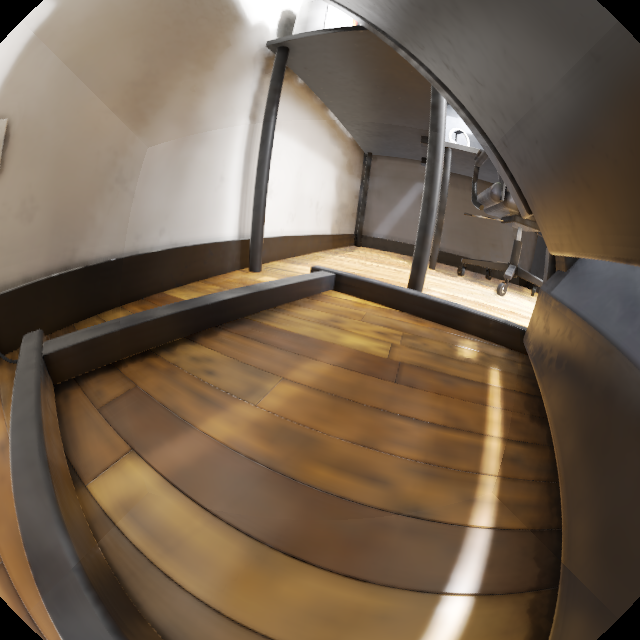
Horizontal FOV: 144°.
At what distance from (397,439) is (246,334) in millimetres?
254

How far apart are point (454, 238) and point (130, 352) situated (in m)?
1.966

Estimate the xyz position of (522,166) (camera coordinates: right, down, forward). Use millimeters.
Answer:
(256, -194, 207)

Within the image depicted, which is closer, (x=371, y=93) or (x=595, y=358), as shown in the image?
(x=595, y=358)

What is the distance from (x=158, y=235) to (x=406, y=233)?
5.648 feet

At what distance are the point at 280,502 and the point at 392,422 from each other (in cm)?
13.2

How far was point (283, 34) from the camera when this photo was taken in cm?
48.1

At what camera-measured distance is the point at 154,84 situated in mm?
275

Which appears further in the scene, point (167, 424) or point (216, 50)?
point (216, 50)

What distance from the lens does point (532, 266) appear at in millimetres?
1420

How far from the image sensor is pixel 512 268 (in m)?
0.991

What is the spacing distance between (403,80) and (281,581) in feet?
3.754

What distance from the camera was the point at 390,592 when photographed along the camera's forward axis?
0.081 m

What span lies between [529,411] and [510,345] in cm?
21.5

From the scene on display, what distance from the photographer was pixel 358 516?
0.443ft

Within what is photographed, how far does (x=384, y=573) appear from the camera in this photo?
94 mm

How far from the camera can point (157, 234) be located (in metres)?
0.452

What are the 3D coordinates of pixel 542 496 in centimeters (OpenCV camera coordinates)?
(19.8, 15.7, 12.4)

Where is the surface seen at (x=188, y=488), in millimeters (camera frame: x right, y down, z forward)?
(-92, 118, 135)

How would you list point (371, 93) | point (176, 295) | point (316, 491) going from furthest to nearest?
point (371, 93)
point (176, 295)
point (316, 491)

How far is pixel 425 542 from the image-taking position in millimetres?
112

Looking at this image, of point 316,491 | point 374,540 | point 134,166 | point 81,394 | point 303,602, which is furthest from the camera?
point 134,166

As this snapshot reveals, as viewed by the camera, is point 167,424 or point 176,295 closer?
point 167,424
